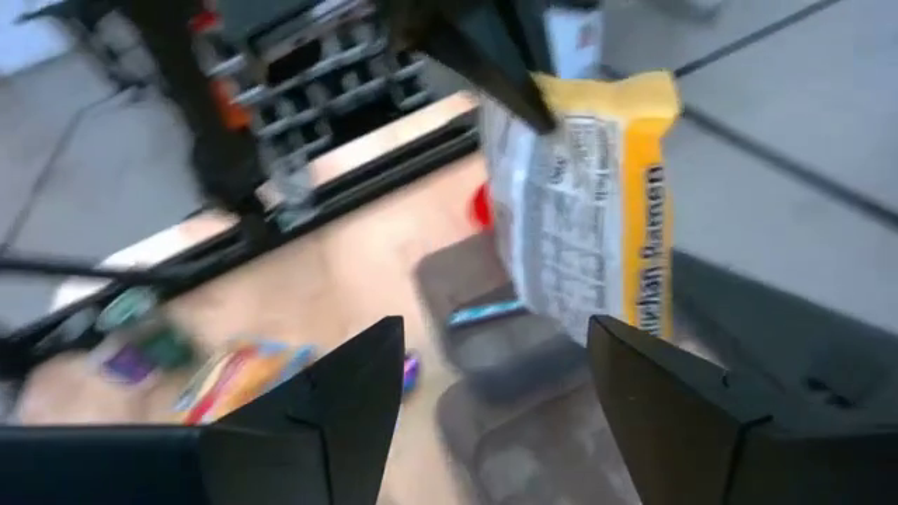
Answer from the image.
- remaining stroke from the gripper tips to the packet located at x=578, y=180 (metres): 0.09
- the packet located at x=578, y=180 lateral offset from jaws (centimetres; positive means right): 4
